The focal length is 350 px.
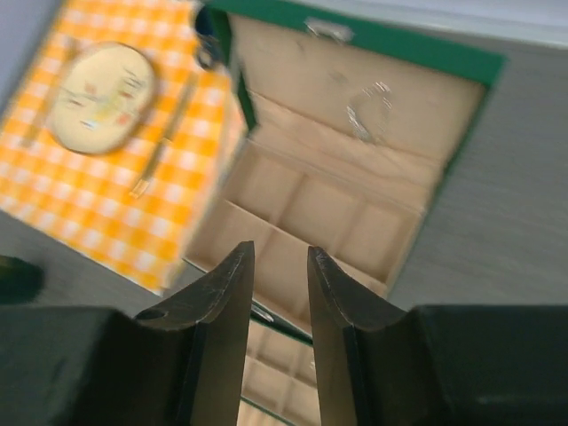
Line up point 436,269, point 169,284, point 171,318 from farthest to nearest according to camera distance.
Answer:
point 169,284 > point 436,269 > point 171,318

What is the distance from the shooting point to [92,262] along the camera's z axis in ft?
1.686

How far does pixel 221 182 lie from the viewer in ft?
1.591

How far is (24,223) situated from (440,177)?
2.048ft

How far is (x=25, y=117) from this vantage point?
0.619 metres

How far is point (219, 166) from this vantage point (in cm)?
49.2

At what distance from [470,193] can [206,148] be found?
1.160 ft

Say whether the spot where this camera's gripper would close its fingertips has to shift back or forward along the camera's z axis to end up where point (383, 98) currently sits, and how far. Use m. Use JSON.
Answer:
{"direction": "forward", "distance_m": 0.137}

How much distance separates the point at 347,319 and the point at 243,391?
0.392m

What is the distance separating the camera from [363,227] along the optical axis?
1.381 feet

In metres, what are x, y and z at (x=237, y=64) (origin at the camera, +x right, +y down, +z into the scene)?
(-0.048, -0.147, 0.344)

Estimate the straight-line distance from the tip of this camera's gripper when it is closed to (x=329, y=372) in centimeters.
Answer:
7.9

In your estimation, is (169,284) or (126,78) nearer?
(169,284)

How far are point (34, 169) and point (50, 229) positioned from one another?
122 millimetres

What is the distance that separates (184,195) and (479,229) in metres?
0.382

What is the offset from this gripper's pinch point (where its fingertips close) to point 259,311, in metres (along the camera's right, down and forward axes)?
(-0.025, 0.089, 0.228)

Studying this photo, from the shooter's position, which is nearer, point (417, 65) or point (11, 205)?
point (417, 65)

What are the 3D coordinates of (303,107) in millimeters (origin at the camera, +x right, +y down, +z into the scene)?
(18, -107, 353)

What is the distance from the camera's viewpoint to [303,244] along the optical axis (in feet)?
1.422

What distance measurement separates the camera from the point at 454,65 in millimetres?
220

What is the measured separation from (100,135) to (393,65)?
480mm

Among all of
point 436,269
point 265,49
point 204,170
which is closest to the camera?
point 265,49

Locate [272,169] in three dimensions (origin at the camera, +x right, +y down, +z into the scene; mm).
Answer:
(-17, -59, 469)

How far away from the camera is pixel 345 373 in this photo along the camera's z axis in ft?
0.198

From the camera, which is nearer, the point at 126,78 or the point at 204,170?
the point at 204,170

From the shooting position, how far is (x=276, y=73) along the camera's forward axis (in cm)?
33.2

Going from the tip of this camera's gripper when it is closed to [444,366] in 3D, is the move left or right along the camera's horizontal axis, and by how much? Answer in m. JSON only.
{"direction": "right", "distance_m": 0.017}
